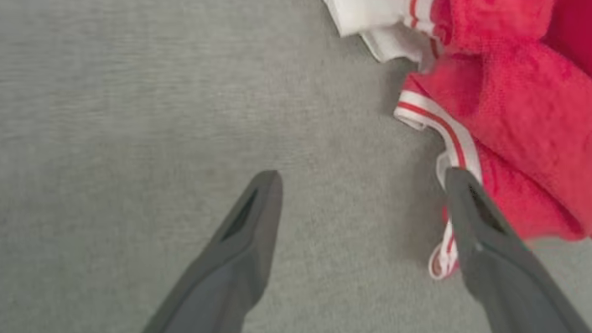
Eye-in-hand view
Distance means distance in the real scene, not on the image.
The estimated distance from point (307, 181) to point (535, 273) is 15.3 cm.
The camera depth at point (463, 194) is 8.9 cm.
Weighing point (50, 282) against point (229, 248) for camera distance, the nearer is point (229, 248).
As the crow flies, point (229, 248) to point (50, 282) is 14.4 cm.
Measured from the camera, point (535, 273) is 6.8 cm away.
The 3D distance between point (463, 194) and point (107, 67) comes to 18.0 cm.
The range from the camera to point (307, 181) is 21.7 cm.
